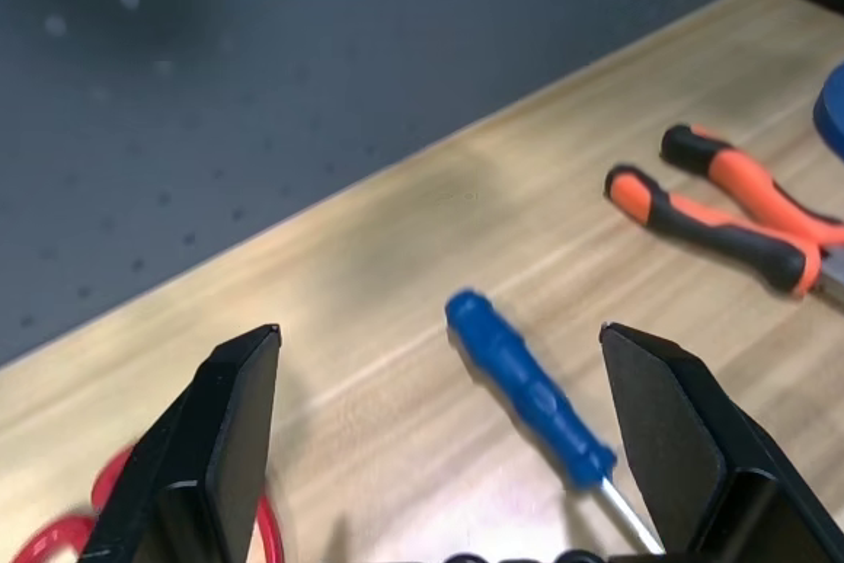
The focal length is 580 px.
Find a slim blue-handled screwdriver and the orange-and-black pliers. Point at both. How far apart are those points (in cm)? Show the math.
Slim blue-handled screwdriver: at (495, 348), depth: about 21.8 cm
Orange-and-black pliers: at (796, 246), depth: about 23.6 cm
Gap across the image: about 13.4 cm
Depth gap = 23.6 - 21.8 = 1.8 cm
Distance = sqrt(gap across the image^2 + depth gap^2) = sqrt(13.4^2 + 1.8^2) = 13.5 cm
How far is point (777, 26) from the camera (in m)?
0.361
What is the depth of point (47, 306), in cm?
24.0
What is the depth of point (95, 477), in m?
0.226
